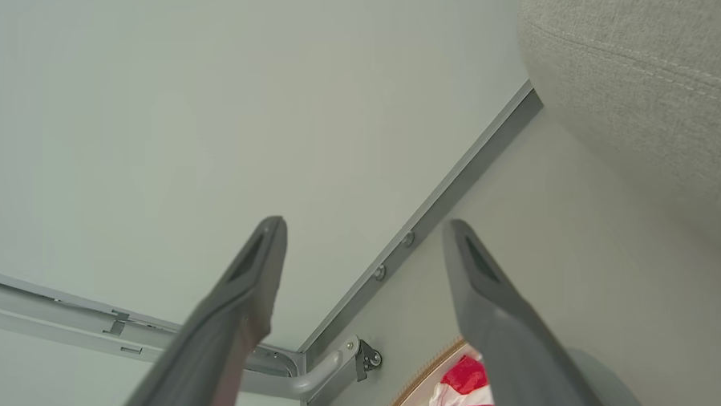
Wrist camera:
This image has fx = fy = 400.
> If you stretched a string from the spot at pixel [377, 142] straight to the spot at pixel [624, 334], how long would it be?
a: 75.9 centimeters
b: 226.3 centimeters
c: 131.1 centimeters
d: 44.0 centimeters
d
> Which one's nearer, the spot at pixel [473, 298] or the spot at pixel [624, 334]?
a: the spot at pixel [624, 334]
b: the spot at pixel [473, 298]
b
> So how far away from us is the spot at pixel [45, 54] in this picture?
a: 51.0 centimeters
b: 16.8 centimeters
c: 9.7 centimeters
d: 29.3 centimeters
a
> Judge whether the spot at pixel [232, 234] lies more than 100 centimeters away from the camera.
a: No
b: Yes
a
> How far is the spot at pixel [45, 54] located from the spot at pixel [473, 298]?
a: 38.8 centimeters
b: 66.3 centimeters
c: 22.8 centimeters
b
